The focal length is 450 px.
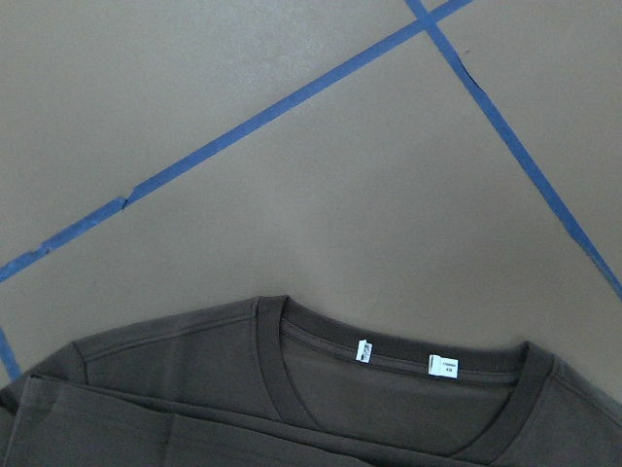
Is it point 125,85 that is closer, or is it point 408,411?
point 408,411

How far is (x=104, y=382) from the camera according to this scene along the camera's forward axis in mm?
314

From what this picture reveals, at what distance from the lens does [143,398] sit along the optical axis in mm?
310

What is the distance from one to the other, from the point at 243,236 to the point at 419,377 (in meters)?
0.157

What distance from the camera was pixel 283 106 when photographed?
34.0cm

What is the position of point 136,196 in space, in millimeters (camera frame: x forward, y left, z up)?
(335, 131, 27)

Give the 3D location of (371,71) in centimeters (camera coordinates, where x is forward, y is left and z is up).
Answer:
(34.1, -4.5, 12.2)

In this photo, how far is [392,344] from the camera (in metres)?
0.310

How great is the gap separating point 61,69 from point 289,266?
23.8 cm

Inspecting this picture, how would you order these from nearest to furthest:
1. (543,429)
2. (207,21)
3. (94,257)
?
(543,429) < (94,257) < (207,21)

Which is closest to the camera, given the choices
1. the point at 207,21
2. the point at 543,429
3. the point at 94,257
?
the point at 543,429

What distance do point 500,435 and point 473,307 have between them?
84 millimetres

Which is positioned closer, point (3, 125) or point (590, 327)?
point (590, 327)

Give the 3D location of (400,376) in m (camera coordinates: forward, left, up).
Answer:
(0.307, -0.060, -0.098)

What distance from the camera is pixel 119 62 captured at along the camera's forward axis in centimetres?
35.0

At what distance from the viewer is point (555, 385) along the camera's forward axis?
30.1 cm

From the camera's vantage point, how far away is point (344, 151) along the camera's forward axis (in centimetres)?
33.3

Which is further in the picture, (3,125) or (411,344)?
(3,125)

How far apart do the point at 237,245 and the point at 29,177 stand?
0.169 m

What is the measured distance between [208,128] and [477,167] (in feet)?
0.660

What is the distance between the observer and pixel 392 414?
303 mm

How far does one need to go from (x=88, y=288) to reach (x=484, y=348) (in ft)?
0.930

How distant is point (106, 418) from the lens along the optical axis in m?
0.310
